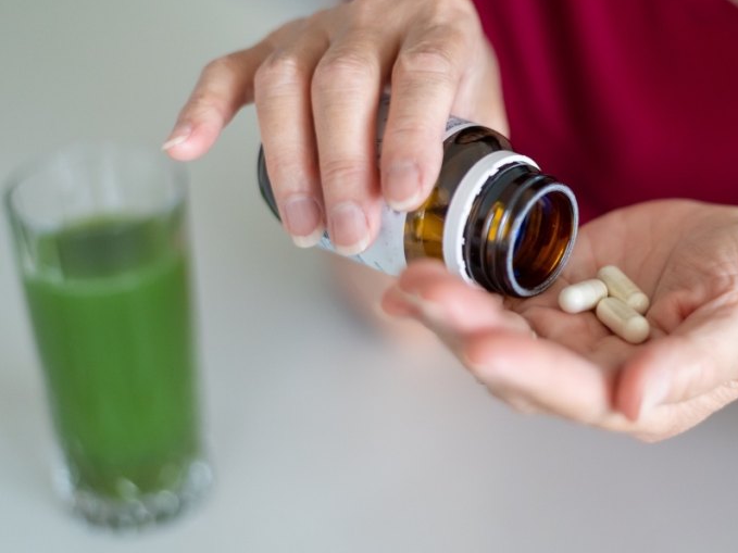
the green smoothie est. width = 2 in
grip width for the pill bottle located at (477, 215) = 2 in
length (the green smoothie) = 4 in
